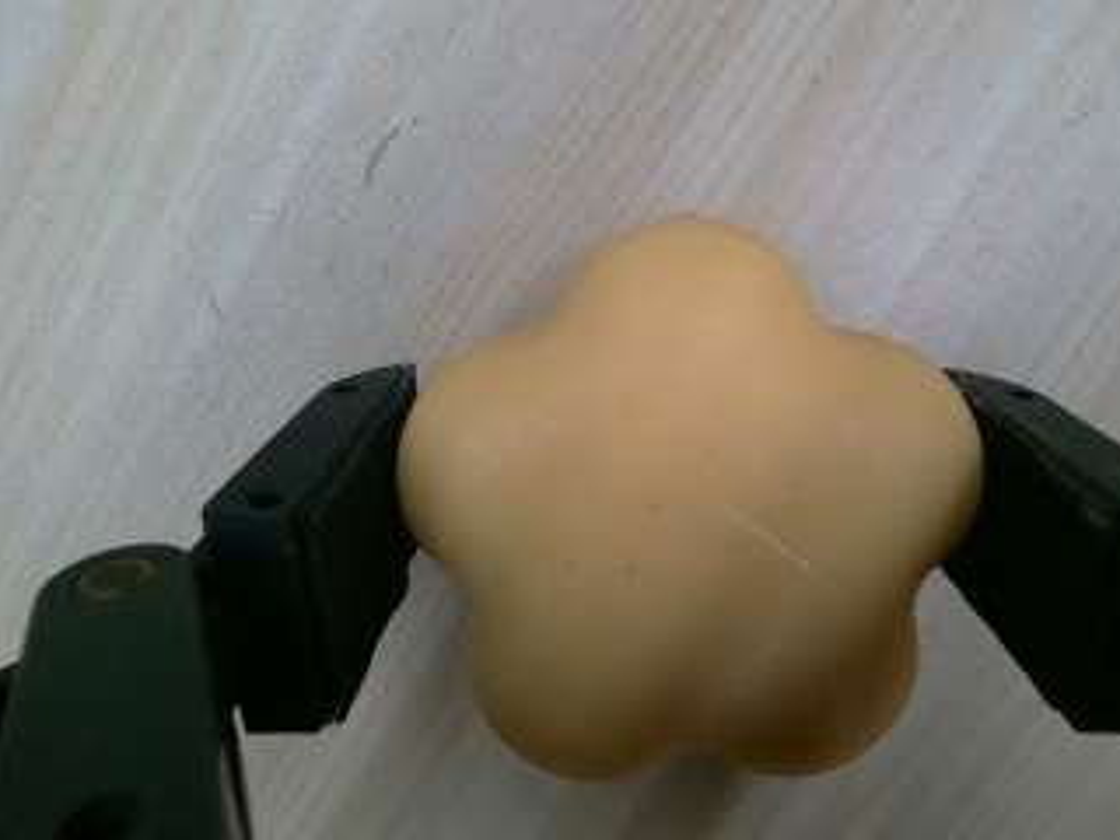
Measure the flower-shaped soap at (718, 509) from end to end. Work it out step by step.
Real span ≈ 5.5 cm
Edges: (477, 694), (919, 355)
Apparent span = √((919 - 477)² + (694 - 355)²) = 557 px
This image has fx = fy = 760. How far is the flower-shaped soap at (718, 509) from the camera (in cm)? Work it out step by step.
Depth = focal length × real span / apparent span = 760 × 5.5 / 557 = 7.5 cm
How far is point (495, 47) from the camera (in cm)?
10.5
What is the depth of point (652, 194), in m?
0.11
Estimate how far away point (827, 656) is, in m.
0.07
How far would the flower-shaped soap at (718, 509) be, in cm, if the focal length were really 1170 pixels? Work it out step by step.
Depth = focal length × real span / apparent span = 1170 × 5.5 / 557 = 11.6 cm
